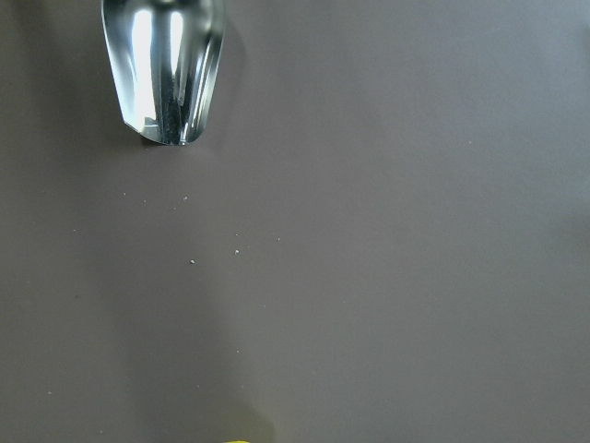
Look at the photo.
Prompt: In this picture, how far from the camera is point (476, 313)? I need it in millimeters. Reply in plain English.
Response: From the viewpoint of this photo, point (476, 313) is 369 mm away.

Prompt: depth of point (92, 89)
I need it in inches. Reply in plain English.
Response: Along the camera's viewing axis, point (92, 89) is 14.6 in out.

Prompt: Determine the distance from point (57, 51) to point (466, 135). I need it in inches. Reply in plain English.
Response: A string stretched from point (57, 51) to point (466, 135) would measure 14.2 in.

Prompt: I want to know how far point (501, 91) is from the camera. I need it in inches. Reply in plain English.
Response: In camera coordinates, point (501, 91) has a depth of 14.4 in.

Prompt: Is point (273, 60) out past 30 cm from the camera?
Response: Yep

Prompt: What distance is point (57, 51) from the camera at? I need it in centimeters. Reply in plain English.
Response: Measured from the camera, point (57, 51) is 36.9 cm away.

